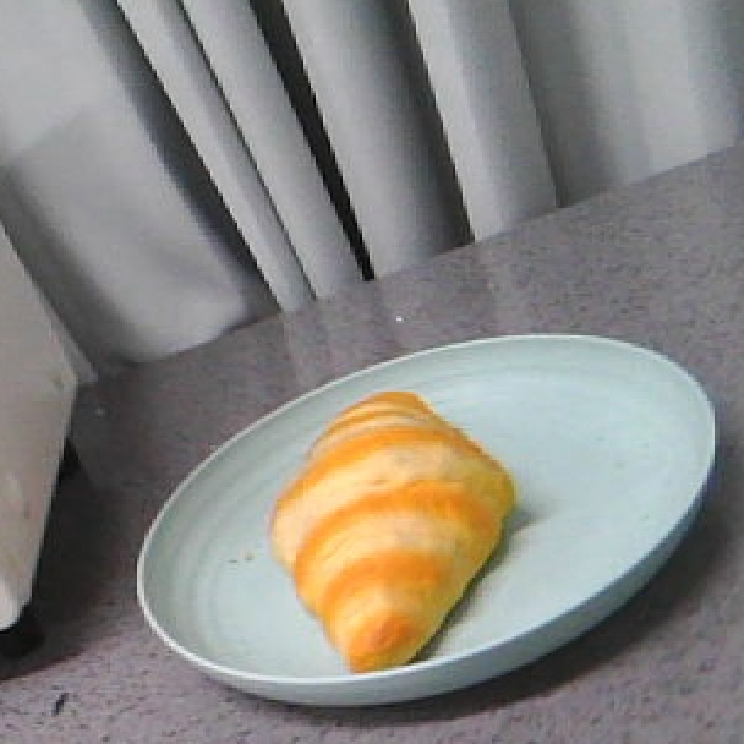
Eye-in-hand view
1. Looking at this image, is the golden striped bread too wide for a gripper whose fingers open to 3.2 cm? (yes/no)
yes
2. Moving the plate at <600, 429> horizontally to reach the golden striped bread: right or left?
left
